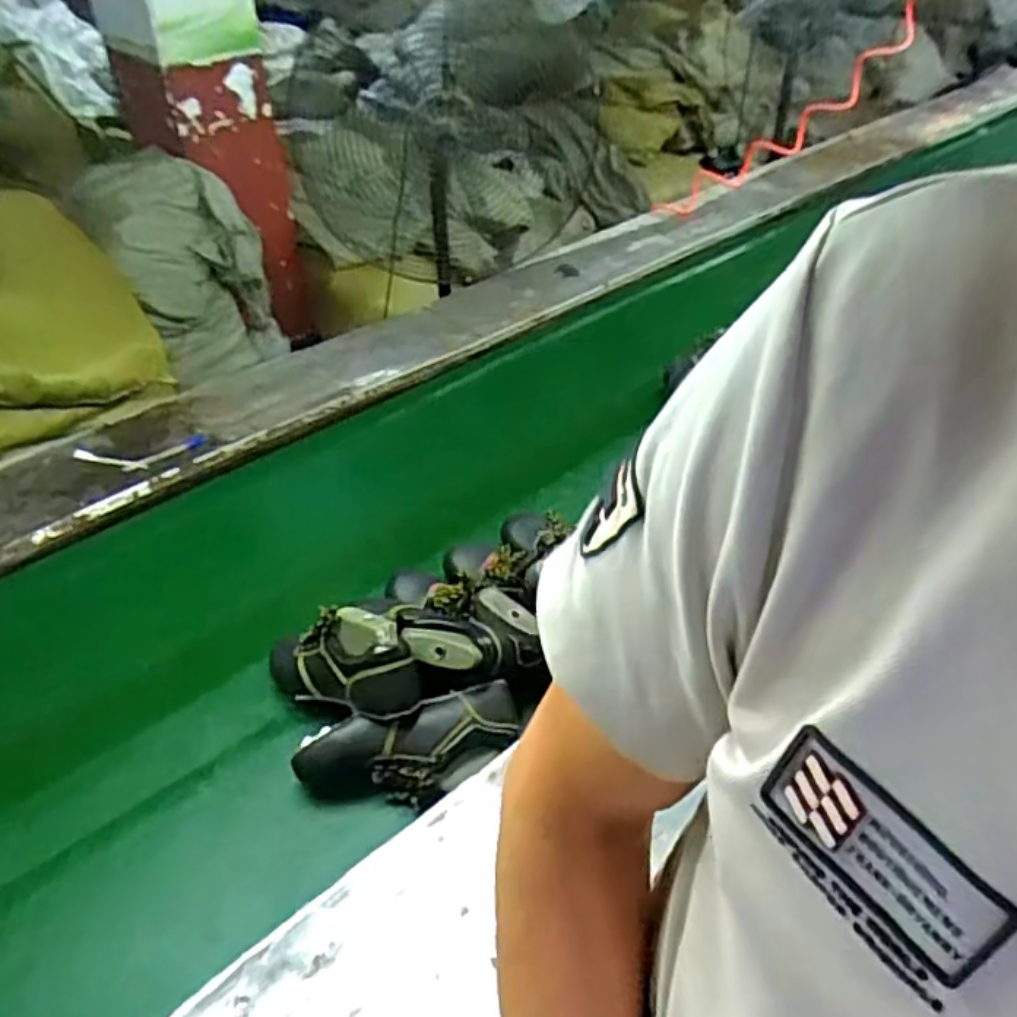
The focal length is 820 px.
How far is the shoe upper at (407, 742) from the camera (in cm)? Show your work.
Edges: (296, 780), (522, 725)
Actual size ≈ 27.6 cm
Size in pixels = √((522 - 296)² + (780 - 725)²) = 233 px
Depth = focal length × actual size / size in pixels = 820 × 27.6 / 233 = 97.1 cm
